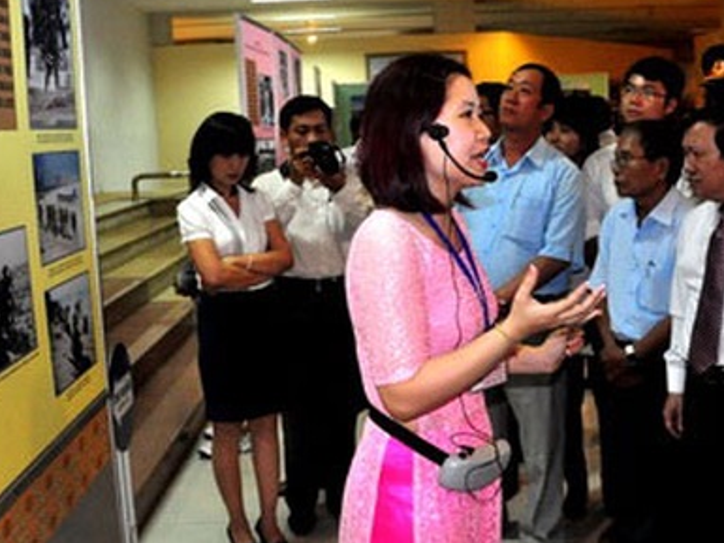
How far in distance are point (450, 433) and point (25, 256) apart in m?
0.96

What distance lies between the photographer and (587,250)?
13.6 feet

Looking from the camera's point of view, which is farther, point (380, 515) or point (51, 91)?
point (51, 91)

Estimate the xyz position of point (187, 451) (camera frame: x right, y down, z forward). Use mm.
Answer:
(-822, 852, 4592)

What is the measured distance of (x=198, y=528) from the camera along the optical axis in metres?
3.70

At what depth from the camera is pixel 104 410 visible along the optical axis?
2.47 meters

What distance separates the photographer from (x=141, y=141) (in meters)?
13.5

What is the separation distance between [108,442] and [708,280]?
1573mm

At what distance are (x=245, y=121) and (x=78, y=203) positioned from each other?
1077 millimetres

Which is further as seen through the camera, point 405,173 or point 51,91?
point 51,91

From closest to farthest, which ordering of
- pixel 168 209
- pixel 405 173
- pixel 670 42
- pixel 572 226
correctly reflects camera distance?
pixel 405 173, pixel 572 226, pixel 168 209, pixel 670 42

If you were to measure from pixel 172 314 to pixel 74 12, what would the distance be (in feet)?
14.3

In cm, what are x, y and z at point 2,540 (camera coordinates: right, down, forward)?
(-65, 49, 178)

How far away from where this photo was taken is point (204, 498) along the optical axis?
4021 millimetres

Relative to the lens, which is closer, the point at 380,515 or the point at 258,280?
the point at 380,515

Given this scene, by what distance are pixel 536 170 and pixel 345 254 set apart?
2.59 feet

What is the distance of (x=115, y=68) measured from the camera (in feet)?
40.0

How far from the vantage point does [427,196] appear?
4.77 ft

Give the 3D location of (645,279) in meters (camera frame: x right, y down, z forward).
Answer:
(0.87, 0.02, 2.91)

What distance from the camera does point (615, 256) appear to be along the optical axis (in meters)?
3.03

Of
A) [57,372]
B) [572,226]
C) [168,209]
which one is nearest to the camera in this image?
[57,372]

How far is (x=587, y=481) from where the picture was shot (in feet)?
12.3

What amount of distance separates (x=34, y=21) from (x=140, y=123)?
38.2 ft
